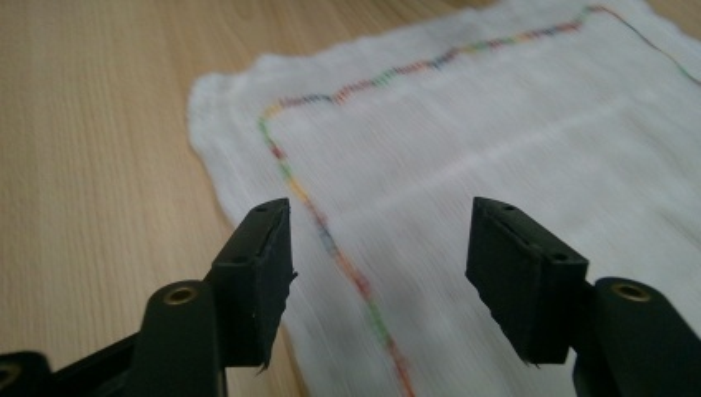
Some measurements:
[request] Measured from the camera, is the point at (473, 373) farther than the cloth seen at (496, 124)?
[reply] No.
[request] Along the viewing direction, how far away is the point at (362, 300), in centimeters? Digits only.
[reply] 12.9
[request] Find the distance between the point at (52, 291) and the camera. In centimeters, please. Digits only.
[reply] 12.4
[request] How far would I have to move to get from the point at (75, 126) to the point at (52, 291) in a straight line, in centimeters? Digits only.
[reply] 7.3
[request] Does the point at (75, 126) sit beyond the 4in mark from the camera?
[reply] Yes.
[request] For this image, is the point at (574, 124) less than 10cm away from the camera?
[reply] No.
